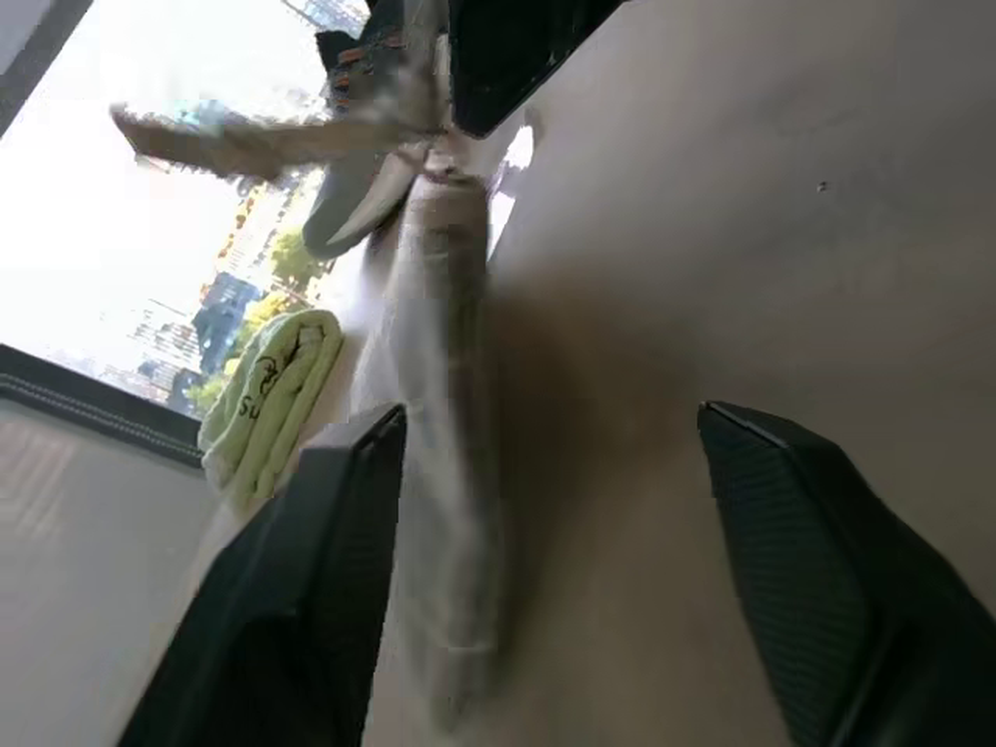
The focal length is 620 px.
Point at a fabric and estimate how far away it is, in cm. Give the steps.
Pixel: (251, 428)
Opposite edges: (220, 492), (308, 309)
Size in pixels = sqrt((308 - 220)^2 + (492 - 309)^2) = 203 px
Physical size: about 13.3 cm
Depth = focal length * physical size / size in pixels = 620 * 13.3 / 203 = 40.6 cm
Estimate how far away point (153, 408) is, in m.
0.652
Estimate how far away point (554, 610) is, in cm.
12.6
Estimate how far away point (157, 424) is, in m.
0.654
